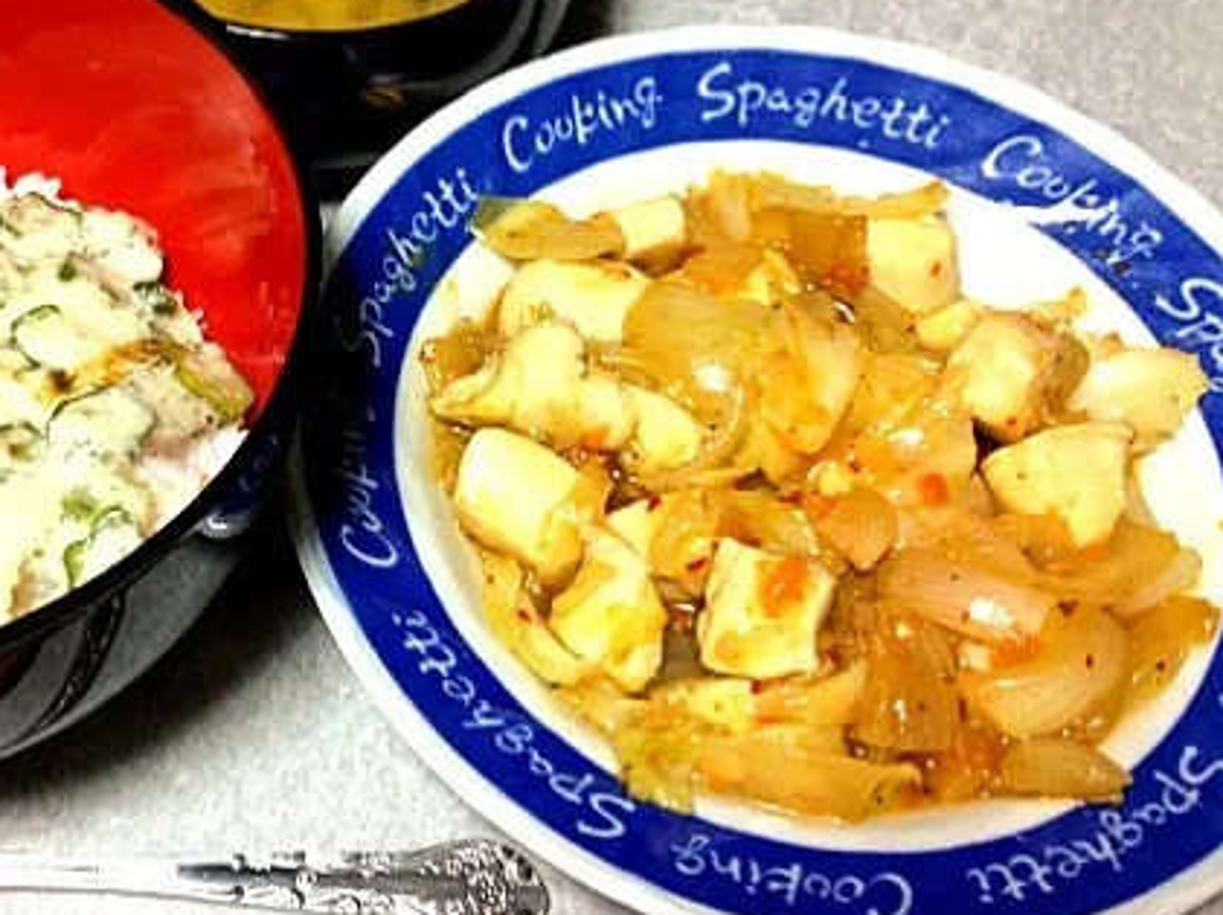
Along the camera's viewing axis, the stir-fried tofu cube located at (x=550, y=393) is 49cm out.
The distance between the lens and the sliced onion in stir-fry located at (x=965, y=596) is 48cm.
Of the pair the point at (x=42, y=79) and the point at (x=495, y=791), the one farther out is the point at (x=42, y=79).
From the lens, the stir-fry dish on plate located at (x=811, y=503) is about 50cm away.
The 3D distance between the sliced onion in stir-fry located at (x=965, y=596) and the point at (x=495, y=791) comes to 9cm.
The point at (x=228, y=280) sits 52cm from the camera.
